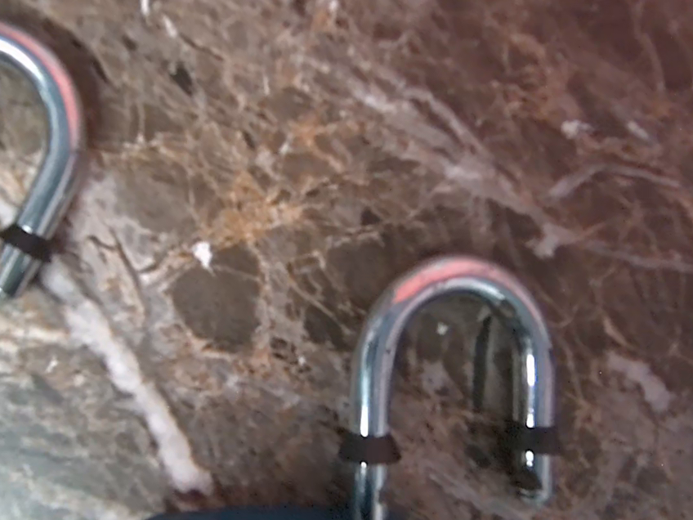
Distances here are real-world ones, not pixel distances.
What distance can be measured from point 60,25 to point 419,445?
92mm

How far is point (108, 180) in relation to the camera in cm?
9.0

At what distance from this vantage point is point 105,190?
90 mm

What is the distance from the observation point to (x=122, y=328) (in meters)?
0.090

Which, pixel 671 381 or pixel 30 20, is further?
pixel 671 381

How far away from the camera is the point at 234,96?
0.314 feet

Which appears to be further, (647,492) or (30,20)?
(647,492)

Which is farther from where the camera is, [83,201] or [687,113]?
[687,113]

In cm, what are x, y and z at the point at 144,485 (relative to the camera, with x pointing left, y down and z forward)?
(3.6, 3.7, 8.9)

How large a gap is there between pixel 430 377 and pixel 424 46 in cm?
5.5

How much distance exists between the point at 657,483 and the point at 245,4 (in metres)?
0.113

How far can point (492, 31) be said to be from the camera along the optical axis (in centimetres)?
10.7

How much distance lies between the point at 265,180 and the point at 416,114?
0.029 meters

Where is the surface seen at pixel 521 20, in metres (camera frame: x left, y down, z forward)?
(-0.030, -0.039, 0.109)

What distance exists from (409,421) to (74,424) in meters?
0.059

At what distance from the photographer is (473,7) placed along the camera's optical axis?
0.107m

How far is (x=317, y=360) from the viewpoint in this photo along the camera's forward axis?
3.85 inches

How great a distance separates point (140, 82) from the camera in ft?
0.301

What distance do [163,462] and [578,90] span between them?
9.8cm

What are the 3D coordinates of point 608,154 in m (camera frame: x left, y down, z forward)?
(-0.047, -0.017, 0.112)

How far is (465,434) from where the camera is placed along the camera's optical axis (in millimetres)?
104
